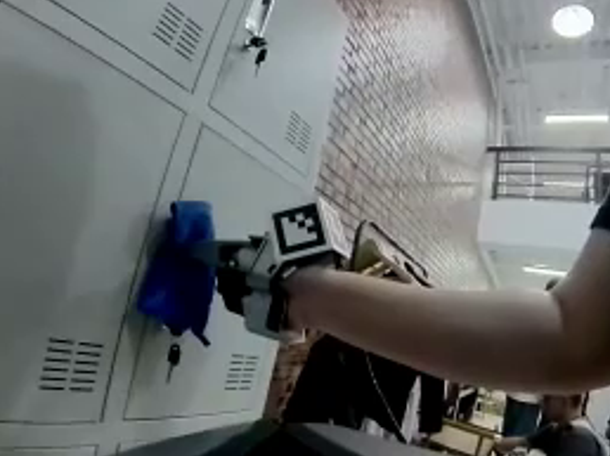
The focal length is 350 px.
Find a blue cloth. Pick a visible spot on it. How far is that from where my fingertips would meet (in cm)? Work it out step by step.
Where the fingertips would meet: pixel (303, 414), depth ≈ 11.0 cm
Blue cloth: pixel (176, 294), depth ≈ 44.1 cm
Ahead = object depth - fingertip depth = 44.1 - 11.0 = 33.1 cm
Right of the fingertips ≈ -13.9 cm
Down from the fingertips ≈ 0.2 cm
Straight-line distance = sqrt(ahead^2 + right^2 + down^2) = sqrt(33.1^2 + (-13.9)^2 + 0.2^2) = 35.9 cm
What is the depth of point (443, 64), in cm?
307.2
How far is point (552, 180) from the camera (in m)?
4.715
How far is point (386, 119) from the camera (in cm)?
207.6
